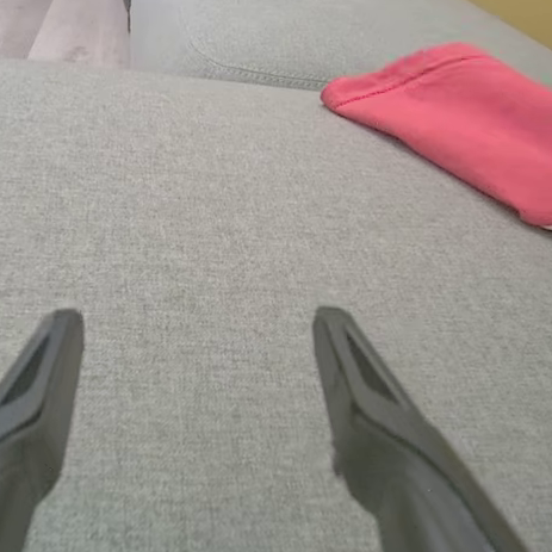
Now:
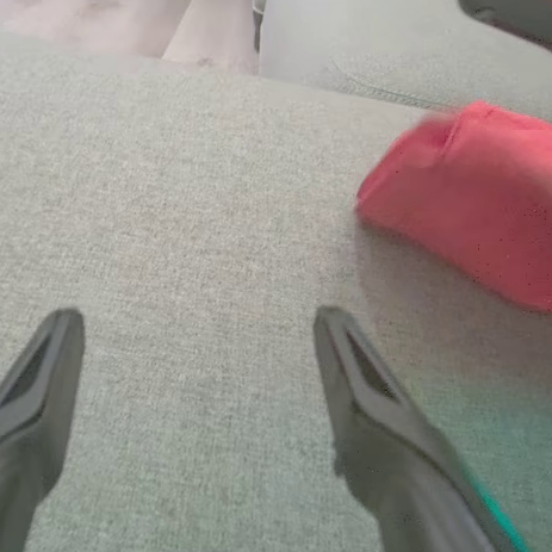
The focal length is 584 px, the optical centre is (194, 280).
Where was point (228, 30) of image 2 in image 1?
[99, 14]
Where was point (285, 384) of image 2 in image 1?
[104, 447]
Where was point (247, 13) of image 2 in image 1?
out of view
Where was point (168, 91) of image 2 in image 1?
out of view
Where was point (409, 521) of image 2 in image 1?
on the gripper
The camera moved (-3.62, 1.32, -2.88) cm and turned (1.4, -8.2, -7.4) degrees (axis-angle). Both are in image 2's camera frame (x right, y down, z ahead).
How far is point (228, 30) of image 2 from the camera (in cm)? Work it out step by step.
Match in image 1: (99, 14)
Lens distortion: small
With the camera's turn undone = (99, 14) rotated by (-1.4, 8.2, 7.4) degrees = (217, 29)
Shift in x = 217 - 228 = -11 px
Pixels from centre = 217 - 194 = 23 px
Depth = (focal length · move right - pixels from centre · move ahead) / shift = (584 · (-3.62) - 23 · (-2.88)) / (-11) = (-2114.08 - (-66.24)) / (-11) = -2047.84 / (-11) = 186.2 cm
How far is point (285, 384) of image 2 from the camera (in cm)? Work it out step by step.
Match in image 1: (104, 447)
Lens distortion: small
With the camera's turn undone = (104, 447) rotated by (-1.4, 8.2, 7.4) degrees = (166, 452)
Shift in x = 166 - 285 = -119 px
Pixels from centre = 166 - 194 = -28 px
Depth = (focal length · move right - pixels from centre · move ahead) / shift = (584 · (-3.62) - (-28) · (-2.88)) / (-119) = (-2114.08 - 80.64) / (-119) = -2194.72 / (-119) = 18.4 cm
